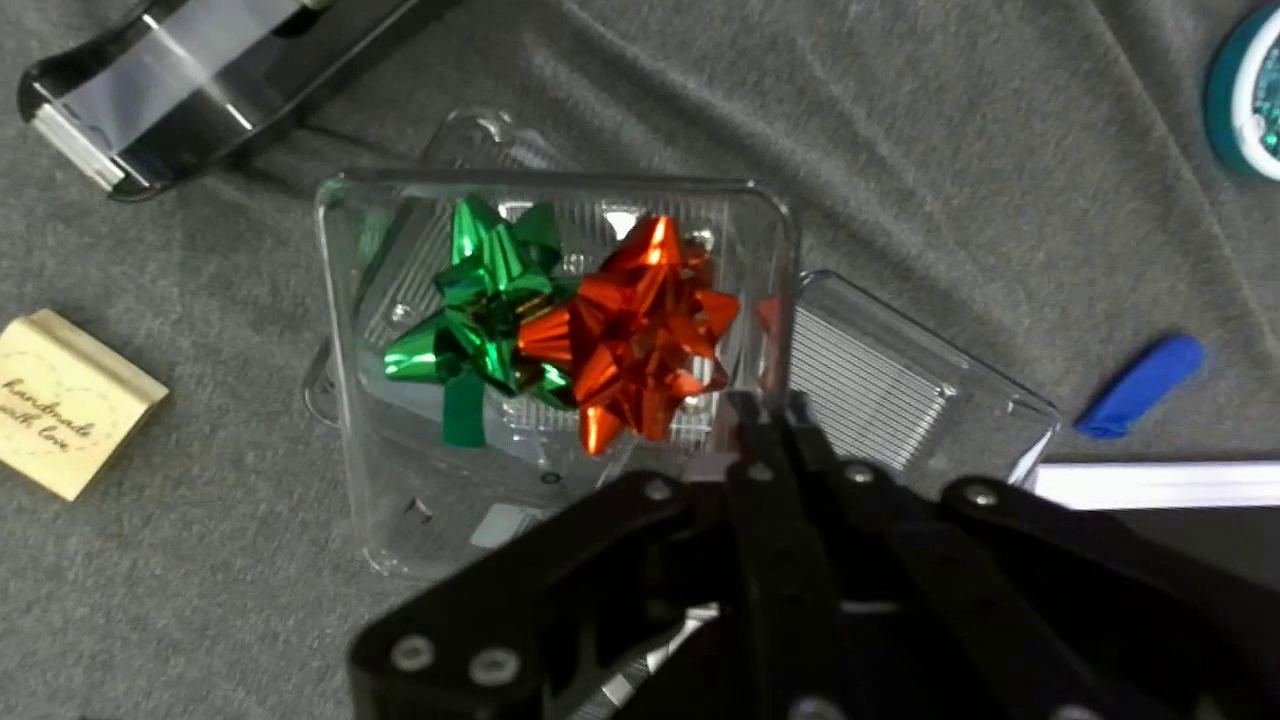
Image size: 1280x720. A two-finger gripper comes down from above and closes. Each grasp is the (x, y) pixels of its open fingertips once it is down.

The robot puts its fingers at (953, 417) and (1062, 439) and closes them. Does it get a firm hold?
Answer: Yes

